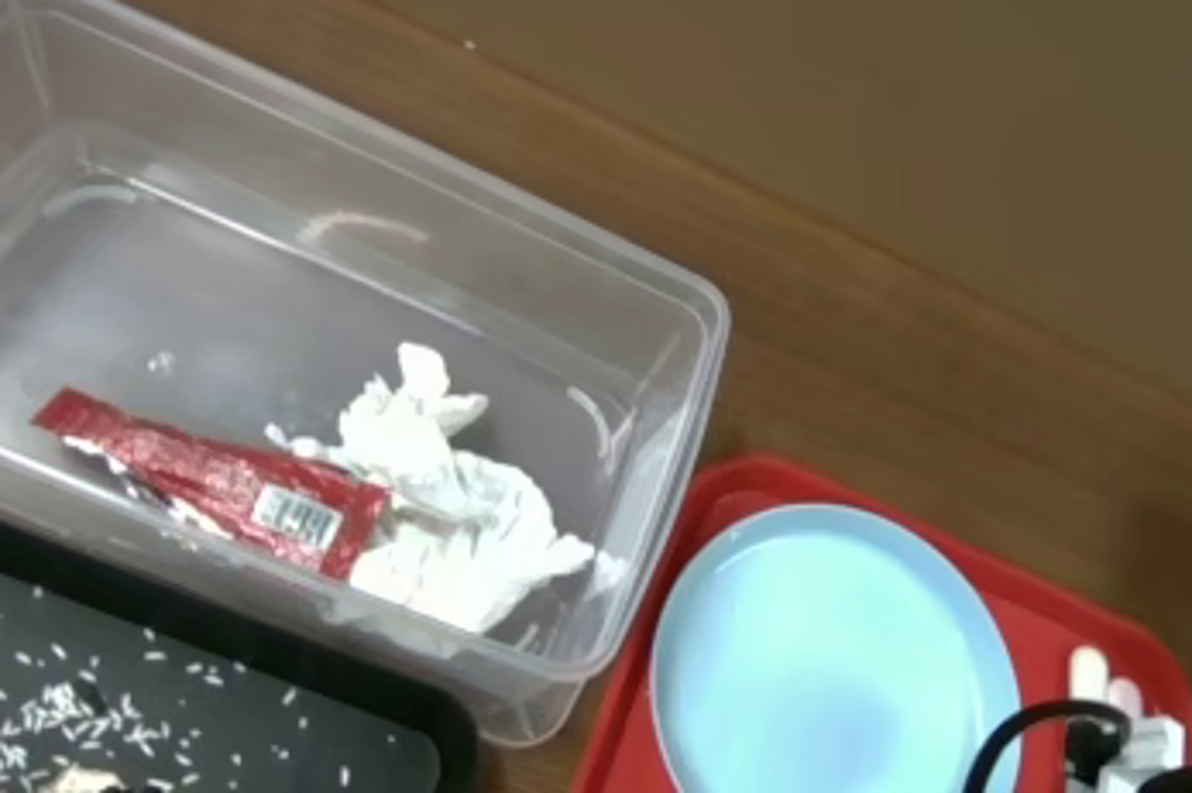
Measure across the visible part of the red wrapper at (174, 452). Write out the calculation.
Physical span ≈ 13.5 cm
Edge pixels: (51, 398), (365, 537)
Span in the image = √((365 - 51)² + (537 - 398)²) = 343 px
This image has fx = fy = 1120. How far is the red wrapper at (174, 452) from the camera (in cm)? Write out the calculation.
Distance = focal length · physical span / span in the image = 1120 · 13.5 / 343 = 44.1 cm
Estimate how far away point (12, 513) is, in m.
0.42
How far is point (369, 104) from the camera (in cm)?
57.7
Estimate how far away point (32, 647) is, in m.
0.42
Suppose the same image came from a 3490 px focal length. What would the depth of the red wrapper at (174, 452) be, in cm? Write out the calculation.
Distance = focal length · physical span / span in the image = 3490 · 13.5 / 343 = 137.4 cm
